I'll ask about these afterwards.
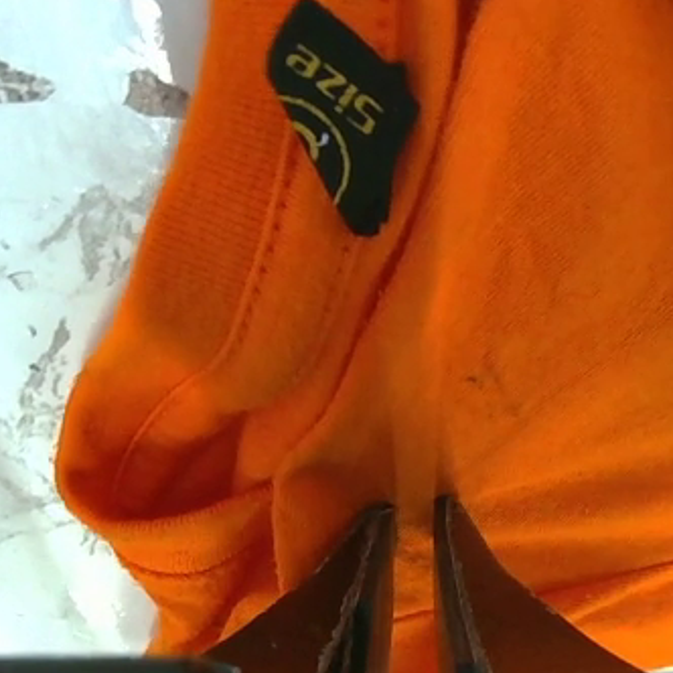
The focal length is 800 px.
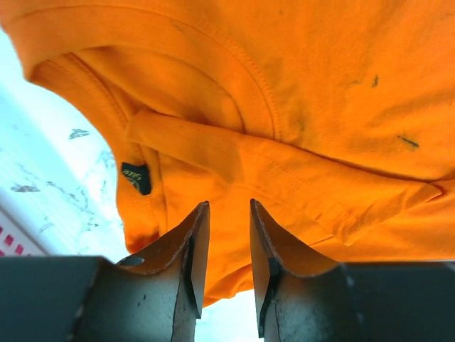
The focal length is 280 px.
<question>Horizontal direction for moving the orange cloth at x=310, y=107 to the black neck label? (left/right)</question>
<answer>left</answer>
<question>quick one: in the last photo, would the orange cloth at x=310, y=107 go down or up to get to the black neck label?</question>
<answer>down</answer>
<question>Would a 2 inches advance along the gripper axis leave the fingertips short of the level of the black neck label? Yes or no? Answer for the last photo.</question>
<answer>no</answer>
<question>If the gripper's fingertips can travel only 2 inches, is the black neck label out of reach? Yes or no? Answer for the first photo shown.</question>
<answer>yes</answer>
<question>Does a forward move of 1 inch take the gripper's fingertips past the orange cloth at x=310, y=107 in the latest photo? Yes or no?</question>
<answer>no</answer>
